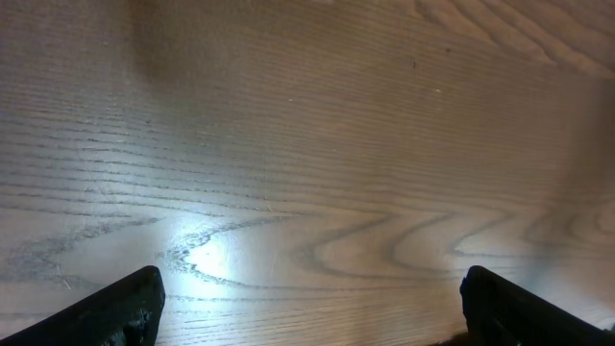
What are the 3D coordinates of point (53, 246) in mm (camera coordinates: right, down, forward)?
(-173, 49, 208)

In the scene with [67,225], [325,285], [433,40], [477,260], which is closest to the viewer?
[67,225]

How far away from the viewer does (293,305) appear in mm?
312

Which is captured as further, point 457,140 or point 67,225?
point 457,140

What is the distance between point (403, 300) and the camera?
1.251ft

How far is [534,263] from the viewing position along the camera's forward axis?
1.600 ft

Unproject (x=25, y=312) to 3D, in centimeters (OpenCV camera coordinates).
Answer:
(-19.7, 9.6, 21.5)

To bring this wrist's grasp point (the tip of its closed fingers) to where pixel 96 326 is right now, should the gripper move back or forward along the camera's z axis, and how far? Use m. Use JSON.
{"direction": "back", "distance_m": 0.028}

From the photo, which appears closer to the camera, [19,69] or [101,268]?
[19,69]

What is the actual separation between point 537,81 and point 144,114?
40.6 cm

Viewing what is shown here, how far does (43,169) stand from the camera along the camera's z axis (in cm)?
19.3

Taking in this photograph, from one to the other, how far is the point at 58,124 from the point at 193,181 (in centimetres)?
8.8

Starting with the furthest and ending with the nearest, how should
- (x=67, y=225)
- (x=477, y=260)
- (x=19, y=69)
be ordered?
(x=477, y=260) → (x=67, y=225) → (x=19, y=69)

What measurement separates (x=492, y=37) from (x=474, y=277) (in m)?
0.305

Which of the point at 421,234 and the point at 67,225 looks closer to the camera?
the point at 67,225

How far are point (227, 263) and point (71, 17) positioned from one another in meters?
0.200

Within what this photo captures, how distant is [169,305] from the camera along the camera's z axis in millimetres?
257

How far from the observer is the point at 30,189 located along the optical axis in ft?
0.634

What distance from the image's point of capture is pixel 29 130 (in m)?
0.184

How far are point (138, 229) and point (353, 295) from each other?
0.228m

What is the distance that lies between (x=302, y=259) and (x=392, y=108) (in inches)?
6.46

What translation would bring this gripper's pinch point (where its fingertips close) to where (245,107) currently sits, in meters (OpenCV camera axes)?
(-0.046, -0.083, 0.136)

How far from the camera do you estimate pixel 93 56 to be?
18.5cm

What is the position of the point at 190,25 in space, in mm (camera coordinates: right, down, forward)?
(-77, -96, 200)

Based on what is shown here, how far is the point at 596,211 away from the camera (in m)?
0.518

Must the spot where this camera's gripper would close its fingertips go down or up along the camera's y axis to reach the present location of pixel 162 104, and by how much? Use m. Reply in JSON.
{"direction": "up", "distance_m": 0.080}

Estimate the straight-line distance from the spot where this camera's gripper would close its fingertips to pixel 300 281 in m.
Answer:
0.222
